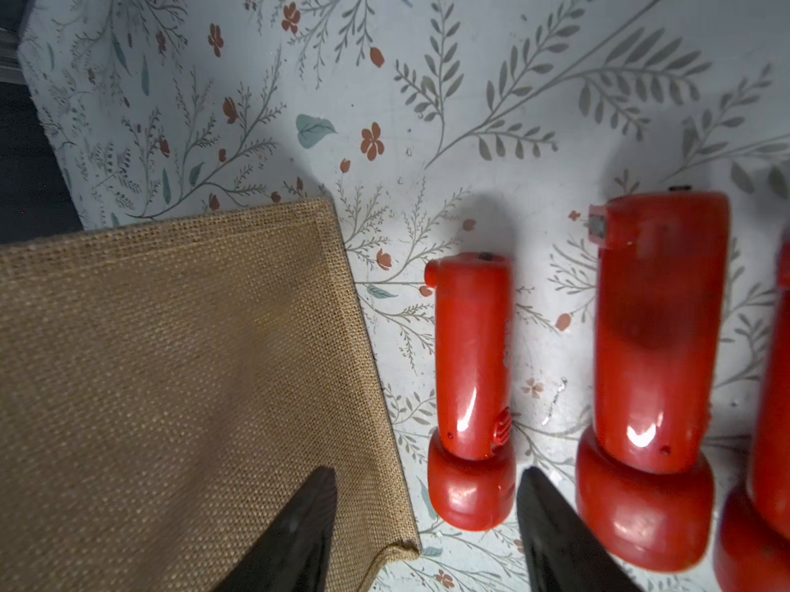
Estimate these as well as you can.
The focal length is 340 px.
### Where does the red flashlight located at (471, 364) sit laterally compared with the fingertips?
right by 16 millimeters

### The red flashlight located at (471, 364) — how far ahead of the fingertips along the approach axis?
~55 millimeters

